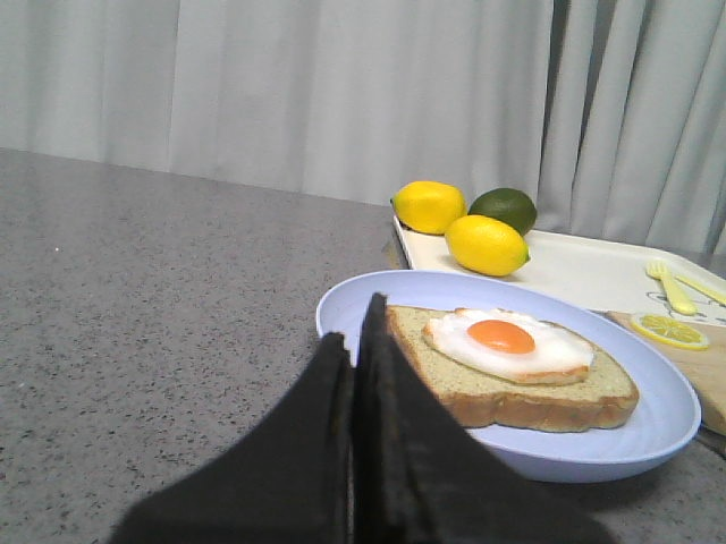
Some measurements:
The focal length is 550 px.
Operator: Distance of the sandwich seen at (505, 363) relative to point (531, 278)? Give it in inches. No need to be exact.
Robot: 11 inches.
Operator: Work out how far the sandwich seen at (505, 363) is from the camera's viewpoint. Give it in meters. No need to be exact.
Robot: 0.31 meters.
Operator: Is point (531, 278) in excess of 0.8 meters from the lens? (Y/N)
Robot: N.
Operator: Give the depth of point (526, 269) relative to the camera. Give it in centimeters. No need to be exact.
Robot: 60 centimeters.
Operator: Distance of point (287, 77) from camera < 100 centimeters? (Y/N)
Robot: Y.
